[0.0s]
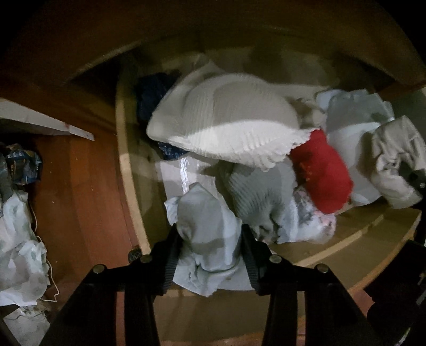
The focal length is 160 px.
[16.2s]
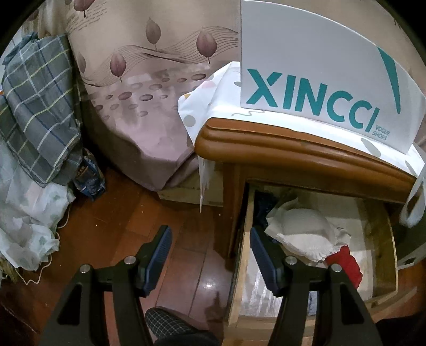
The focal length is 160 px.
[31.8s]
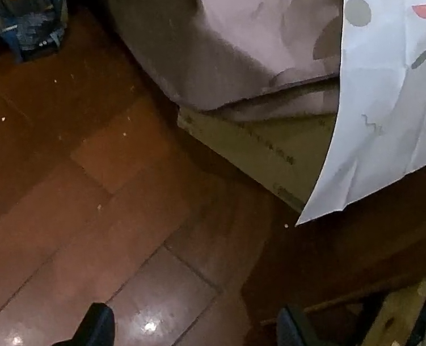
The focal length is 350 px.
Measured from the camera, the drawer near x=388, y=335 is 19.6cm away.
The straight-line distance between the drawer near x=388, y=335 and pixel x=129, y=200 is 43.4cm.
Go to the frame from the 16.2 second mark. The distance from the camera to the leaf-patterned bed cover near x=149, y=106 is 45.2cm.
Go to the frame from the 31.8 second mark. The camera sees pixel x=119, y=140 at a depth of 59.0cm.
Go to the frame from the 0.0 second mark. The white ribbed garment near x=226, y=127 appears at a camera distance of 10.8cm.
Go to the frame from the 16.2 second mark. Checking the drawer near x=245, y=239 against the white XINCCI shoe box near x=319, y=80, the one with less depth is the white XINCCI shoe box.
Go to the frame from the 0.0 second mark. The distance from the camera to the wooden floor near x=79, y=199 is 44.4cm.
